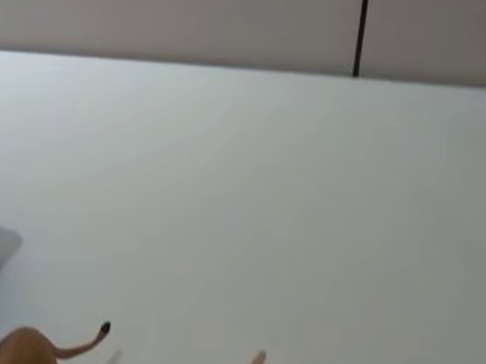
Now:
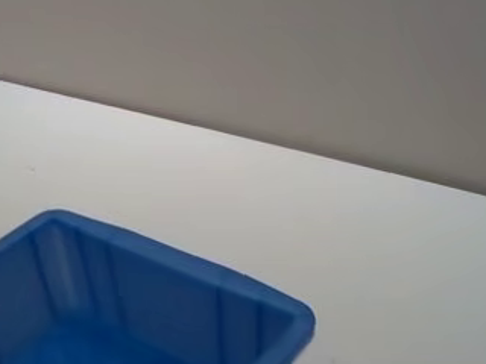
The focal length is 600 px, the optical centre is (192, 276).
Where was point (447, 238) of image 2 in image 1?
[141, 94]
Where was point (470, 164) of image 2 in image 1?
[159, 34]
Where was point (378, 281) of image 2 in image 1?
[79, 134]
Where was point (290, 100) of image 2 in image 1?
out of view
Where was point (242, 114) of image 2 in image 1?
out of view
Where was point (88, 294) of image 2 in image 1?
out of view
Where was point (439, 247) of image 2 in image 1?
[134, 102]
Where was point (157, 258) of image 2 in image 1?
out of view
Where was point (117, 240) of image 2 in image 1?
out of view
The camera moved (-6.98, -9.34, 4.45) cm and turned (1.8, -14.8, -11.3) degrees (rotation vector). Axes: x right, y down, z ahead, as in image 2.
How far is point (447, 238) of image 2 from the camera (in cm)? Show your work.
In image 1: (141, 94)
Lens distortion: small
With the camera's turn undone = (141, 94) rotated by (-1.8, 14.8, 11.3) degrees = (331, 120)
Disparity in y = 120 - 238 = -118 px
Pixels from centre = 120 - 276 = -156 px
Depth = (focal length * move down - pixels from centre * move ahead) / disparity = (600 * (-9.34) - (-156) * 4.45) / (-118) = (-5604 - (-694.2)) / (-118) = -4909.8 / (-118) = 41.6 cm
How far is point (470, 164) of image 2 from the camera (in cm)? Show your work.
In image 1: (159, 34)
Lens distortion: small
With the camera's turn undone = (159, 34) rotated by (-1.8, 14.8, 11.3) degrees = (362, 63)
Disparity in x = 362 - 470 = -108 px
Pixels from centre = 362 - 192 = 170 px
Depth = (focal length * move right - pixels from centre * move ahead) / disparity = (600 * (-6.98) - 170 * 4.45) / (-108) = (-4188 - 756.5) / (-108) = -4944.5 / (-108) = 45.8 cm
